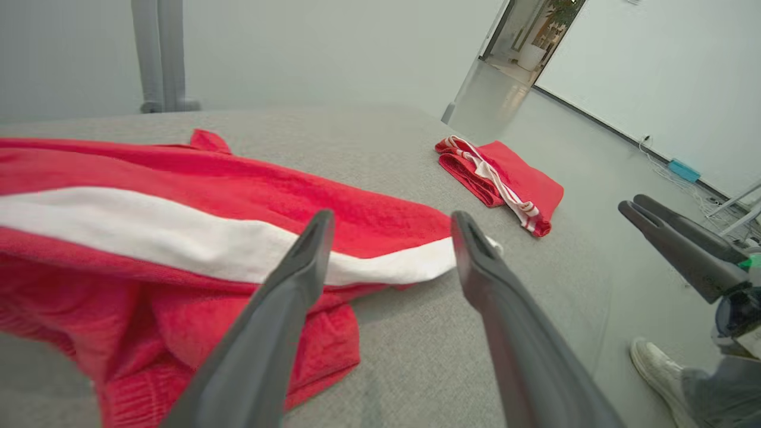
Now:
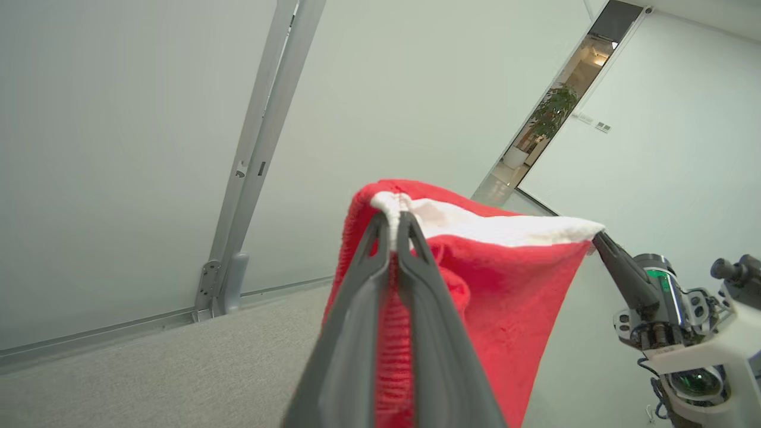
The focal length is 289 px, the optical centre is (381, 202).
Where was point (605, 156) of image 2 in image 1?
[633, 38]
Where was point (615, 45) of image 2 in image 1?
out of view
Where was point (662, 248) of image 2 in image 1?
[691, 137]
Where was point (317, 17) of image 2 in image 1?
out of view
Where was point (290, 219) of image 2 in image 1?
[242, 51]
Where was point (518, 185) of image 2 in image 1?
[535, 83]
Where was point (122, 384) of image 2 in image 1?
out of view
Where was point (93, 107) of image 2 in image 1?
out of view
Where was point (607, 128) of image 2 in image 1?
[637, 4]
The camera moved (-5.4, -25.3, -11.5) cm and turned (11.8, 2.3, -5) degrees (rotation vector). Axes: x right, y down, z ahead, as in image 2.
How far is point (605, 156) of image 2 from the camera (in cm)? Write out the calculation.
Same point in image 1: (633, 38)
Lens distortion: too large to triangulate
Depth by eye ≈ 288.4 cm
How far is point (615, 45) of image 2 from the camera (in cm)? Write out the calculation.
Same point in image 1: out of view, so can't triangulate
Depth by eye ≈ 276.2 cm
